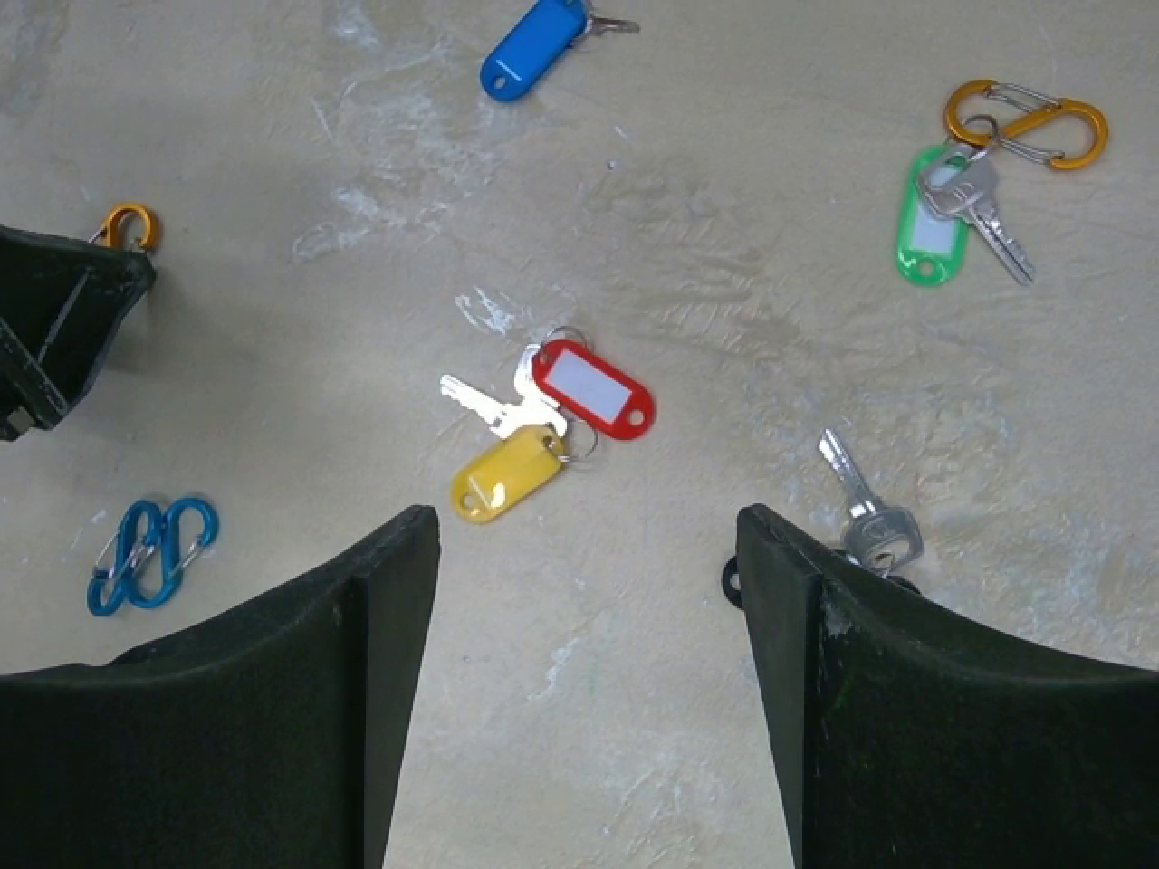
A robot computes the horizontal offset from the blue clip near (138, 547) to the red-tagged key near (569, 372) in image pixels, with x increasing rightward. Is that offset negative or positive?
positive
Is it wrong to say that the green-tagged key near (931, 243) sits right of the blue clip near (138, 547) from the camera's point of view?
no
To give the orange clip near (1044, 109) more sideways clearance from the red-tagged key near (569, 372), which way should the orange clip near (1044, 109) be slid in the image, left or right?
right
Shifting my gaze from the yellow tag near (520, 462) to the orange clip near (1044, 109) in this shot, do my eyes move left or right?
right
